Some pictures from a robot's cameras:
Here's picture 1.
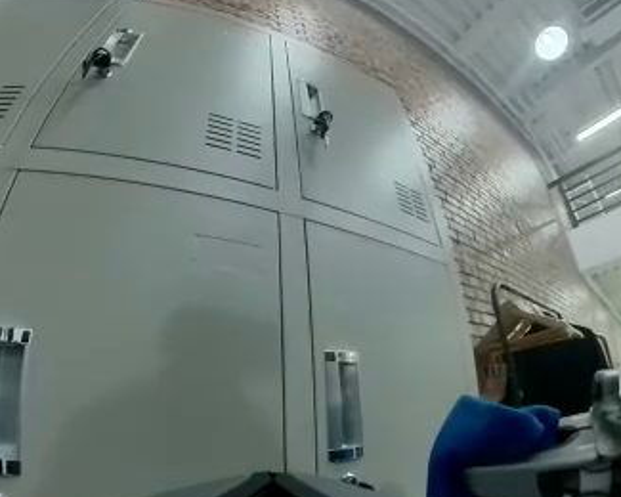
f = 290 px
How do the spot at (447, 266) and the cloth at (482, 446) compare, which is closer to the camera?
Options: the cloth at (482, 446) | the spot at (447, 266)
the cloth at (482, 446)
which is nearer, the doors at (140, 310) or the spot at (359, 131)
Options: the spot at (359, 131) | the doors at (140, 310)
the doors at (140, 310)
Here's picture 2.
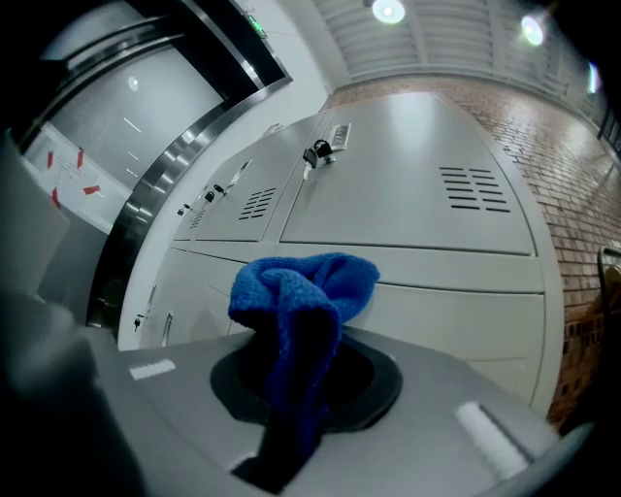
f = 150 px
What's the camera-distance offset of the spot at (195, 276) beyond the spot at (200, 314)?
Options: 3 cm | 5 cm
5 cm
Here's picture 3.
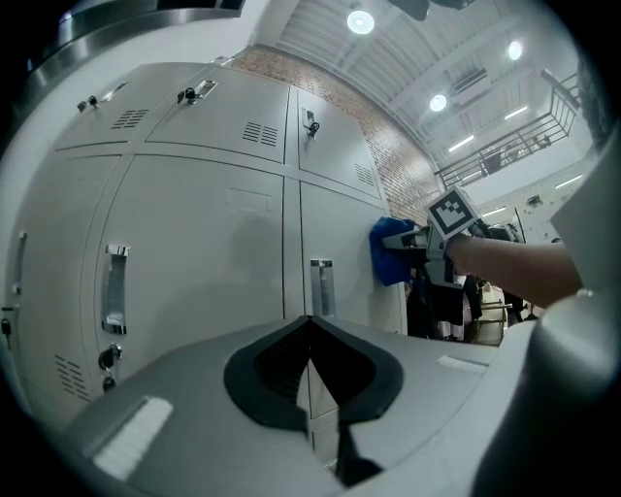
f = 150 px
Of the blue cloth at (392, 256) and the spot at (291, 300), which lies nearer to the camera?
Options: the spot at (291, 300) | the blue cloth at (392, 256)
the spot at (291, 300)
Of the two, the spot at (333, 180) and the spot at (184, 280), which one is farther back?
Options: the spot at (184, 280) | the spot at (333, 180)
the spot at (333, 180)
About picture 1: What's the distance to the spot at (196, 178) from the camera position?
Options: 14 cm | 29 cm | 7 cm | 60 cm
29 cm
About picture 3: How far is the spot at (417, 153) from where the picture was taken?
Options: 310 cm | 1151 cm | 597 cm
310 cm
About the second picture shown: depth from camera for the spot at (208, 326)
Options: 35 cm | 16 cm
16 cm
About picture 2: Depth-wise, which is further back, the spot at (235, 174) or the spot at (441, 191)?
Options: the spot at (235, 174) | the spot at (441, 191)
the spot at (235, 174)
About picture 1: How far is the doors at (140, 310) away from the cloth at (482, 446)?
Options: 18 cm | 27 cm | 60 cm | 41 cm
27 cm
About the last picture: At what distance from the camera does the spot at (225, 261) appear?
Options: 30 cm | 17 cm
17 cm
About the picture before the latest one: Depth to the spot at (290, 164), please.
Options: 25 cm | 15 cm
25 cm
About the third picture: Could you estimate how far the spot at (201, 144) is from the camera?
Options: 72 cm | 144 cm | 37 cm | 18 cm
18 cm
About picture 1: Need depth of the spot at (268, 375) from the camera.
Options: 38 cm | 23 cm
23 cm
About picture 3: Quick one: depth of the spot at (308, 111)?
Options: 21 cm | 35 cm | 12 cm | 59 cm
35 cm
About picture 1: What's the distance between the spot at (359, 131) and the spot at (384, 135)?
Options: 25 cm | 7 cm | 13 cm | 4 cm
7 cm
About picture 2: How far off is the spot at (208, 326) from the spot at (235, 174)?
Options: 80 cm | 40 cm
40 cm
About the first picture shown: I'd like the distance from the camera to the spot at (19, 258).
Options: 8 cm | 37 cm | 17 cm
17 cm
